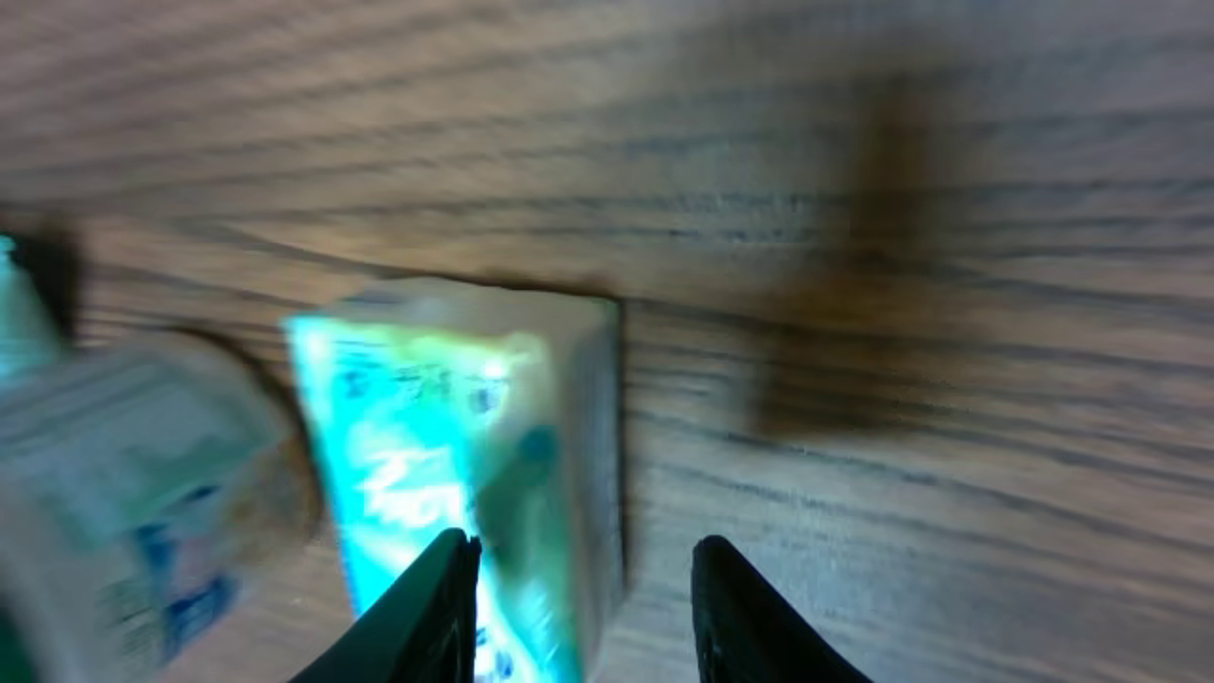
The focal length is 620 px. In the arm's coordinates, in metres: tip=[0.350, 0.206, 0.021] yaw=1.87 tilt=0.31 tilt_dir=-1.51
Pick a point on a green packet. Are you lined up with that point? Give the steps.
Green packet: at (458, 372)
Where the gripper would land: (643, 471)
Error right in the image ≈ -0.022 m
Error up in the image ≈ 0.029 m
Image right, in the arm's axes = (cos(yaw), sin(yaw)) = (cos(1.87), sin(1.87)) = (-0.295, 0.956)
Image up, in the arm's axes = (-sin(yaw), cos(yaw)) = (-0.956, -0.295)
Move = error right * image right + error up * image up = -0.022 * (-0.295, 0.956) + 0.029 * (-0.956, -0.295) = (-0.021, -0.030) m
Goal = tip + move = (0.350, 0.206) + (-0.021, -0.030) = (0.329, 0.176) m
Length of the move = sqrt((-0.021)^2 + (-0.030)^2) = 0.037 m
Lined up (within 0.02 m)? 0.037 >= 0.02, so no
